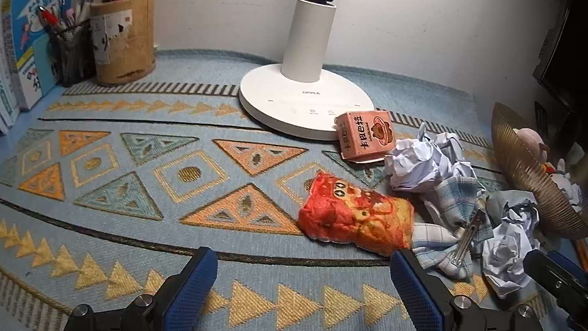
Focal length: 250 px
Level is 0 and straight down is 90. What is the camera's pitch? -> 43 degrees.
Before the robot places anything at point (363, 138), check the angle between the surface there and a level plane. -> 38 degrees.
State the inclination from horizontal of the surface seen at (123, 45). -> 90 degrees.
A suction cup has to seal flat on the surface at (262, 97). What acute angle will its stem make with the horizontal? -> 90 degrees.
